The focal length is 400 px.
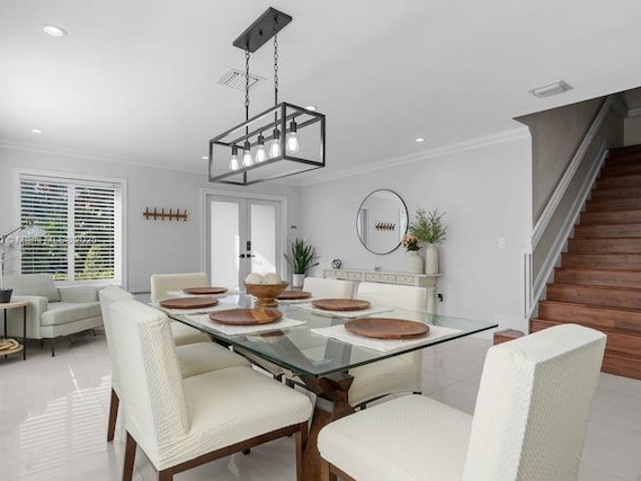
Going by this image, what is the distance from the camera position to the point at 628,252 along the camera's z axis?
4118 mm

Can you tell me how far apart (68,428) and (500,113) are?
4.02 m

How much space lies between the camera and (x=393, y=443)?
3.84 ft

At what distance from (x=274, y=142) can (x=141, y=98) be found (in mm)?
1627

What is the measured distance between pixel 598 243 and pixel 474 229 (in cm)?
136

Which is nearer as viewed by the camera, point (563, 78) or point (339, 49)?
point (339, 49)

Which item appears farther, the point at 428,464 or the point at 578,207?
the point at 578,207

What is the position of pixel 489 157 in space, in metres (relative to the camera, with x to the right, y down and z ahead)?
(1.84, -0.91, 4.37)

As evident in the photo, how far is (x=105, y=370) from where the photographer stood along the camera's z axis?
3346mm

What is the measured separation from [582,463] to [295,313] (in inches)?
61.3

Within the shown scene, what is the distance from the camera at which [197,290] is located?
2856 millimetres

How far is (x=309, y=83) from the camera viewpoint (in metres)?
2.90

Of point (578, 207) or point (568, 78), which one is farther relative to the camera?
point (578, 207)

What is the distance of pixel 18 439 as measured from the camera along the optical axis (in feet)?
6.97

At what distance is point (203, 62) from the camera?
255 centimetres

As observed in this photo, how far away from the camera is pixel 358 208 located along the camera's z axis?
19.2 feet

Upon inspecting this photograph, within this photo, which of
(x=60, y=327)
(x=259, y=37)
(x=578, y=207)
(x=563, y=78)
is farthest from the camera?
(x=578, y=207)

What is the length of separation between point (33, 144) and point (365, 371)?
4.62 m

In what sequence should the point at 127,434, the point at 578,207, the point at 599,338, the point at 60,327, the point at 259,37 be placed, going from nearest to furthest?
the point at 599,338 → the point at 127,434 → the point at 259,37 → the point at 60,327 → the point at 578,207

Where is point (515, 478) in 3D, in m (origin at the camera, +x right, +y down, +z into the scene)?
(0.41, 0.50, 0.84)

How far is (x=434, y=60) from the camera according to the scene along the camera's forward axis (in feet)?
8.46

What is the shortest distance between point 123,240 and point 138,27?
352cm

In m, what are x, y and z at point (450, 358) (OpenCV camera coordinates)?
(1.18, 1.08, 3.66)
